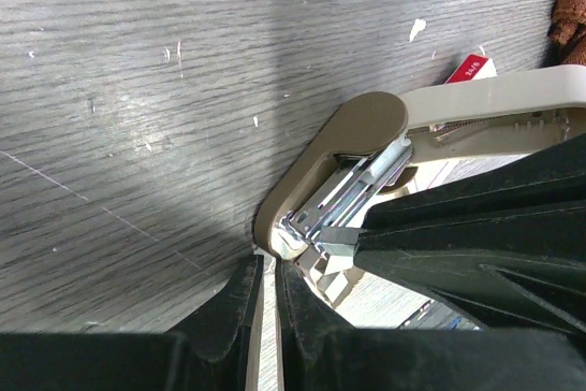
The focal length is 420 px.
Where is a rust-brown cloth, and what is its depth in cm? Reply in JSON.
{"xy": [584, 16], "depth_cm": 23.2}
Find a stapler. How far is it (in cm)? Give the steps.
Pixel: (362, 161)
Edge pixels: (270, 252), (538, 70)
Size in pixels = sqrt((538 - 270)^2 + (252 - 70)^2) = 324 px
Physical size: about 9.8 cm
Depth = focal length * physical size / size in pixels = 420 * 9.8 / 324 = 12.7 cm
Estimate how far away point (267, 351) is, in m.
0.18
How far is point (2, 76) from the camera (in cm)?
7.8
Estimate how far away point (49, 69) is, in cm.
8.3
